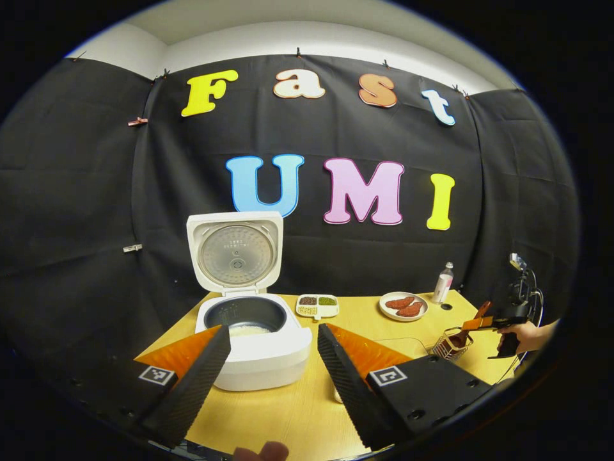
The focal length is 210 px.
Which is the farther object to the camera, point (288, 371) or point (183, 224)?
point (183, 224)

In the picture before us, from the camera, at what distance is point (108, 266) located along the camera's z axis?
0.562m

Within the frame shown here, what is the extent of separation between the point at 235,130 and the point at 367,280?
98.2cm

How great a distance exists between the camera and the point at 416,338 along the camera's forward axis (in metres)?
0.502

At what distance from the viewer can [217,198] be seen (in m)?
0.831

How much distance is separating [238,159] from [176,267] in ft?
2.207

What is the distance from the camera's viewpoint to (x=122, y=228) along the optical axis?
660 millimetres

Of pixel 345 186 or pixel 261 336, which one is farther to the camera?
pixel 345 186

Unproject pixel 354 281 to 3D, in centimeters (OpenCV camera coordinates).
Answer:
(22.5, 26.1, 89.8)

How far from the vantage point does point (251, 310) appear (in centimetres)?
52.3

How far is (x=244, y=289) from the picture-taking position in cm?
54.4

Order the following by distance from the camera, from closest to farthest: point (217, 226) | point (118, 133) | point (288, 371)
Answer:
point (288, 371) → point (217, 226) → point (118, 133)

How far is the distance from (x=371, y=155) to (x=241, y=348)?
0.890m

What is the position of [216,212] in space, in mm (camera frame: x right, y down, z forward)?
(-400, -95, 843)

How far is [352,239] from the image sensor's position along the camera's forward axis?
0.869 meters

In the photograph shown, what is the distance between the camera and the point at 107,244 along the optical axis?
1.870 feet

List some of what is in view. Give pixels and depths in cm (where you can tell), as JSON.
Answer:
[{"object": "white rice cooker", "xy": [258, 352], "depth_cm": 28.4}, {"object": "wire chopstick holder", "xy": [446, 349]}, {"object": "pot", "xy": [247, 330], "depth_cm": 49.9}]

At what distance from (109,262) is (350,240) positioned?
1.089 metres
